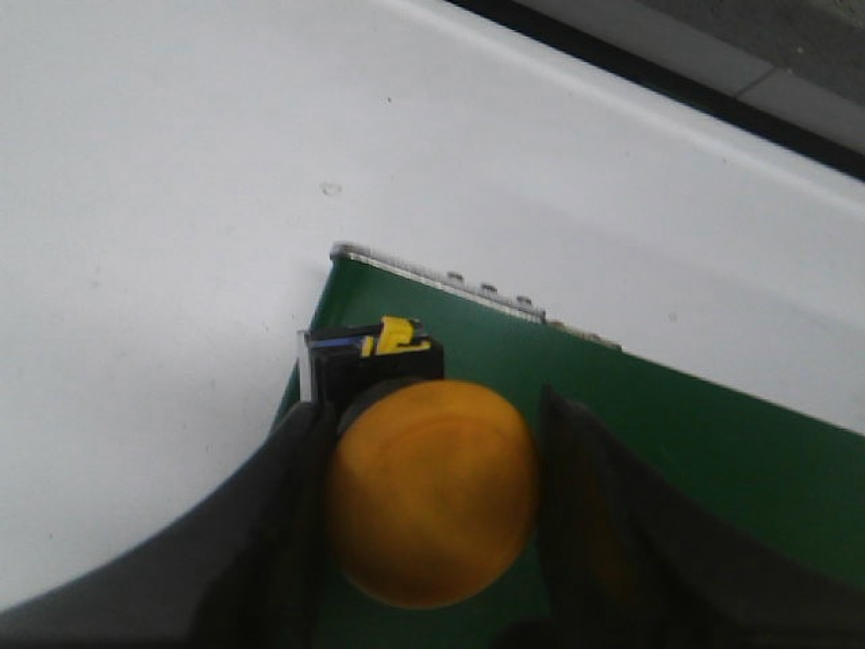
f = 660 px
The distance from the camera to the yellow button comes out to 11.0 cm.
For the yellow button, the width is 3.7 cm.
